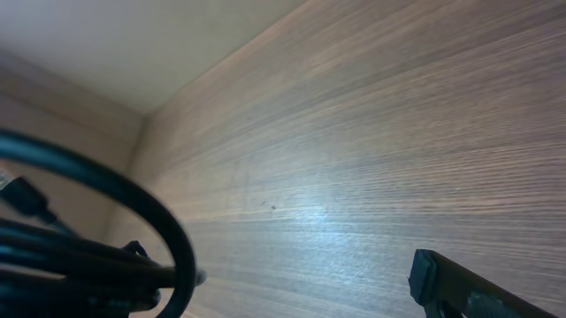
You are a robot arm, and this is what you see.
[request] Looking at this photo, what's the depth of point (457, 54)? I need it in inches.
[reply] roughly 11 in
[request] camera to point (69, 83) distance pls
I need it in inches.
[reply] roughly 34 in
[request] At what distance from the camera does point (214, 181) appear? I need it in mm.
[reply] roughly 501 mm
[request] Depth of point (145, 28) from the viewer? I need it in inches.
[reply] roughly 25 in
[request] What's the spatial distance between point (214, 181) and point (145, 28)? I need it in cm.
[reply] roughly 39 cm
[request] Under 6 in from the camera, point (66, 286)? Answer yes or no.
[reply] yes
